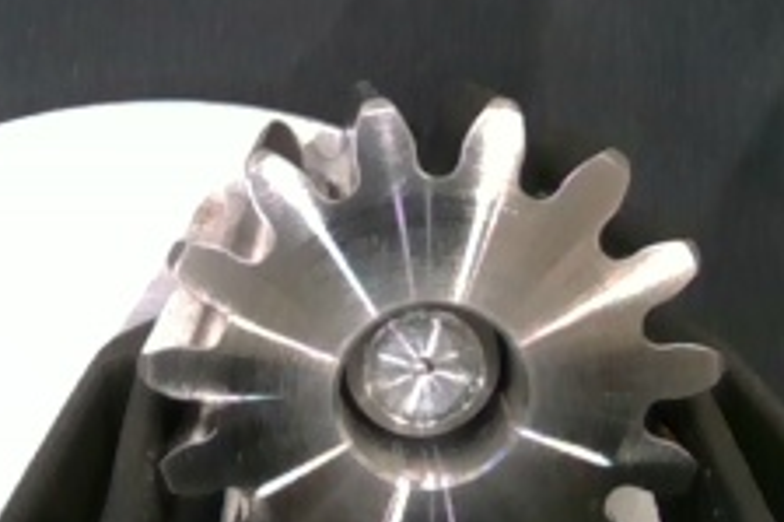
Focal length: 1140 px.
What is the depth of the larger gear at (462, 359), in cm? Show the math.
Real span: about 4.0 cm
Edge pixels: (200, 412), (643, 324)
Span in the image = sqrt((643 - 200)^2 + (412 - 324)^2) = 452 px
Depth = focal length * real span / span in the image = 1140 * 4.0 / 452 = 10.1 cm
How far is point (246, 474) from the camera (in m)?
0.103
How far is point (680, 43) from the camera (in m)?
0.125
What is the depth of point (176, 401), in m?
0.109
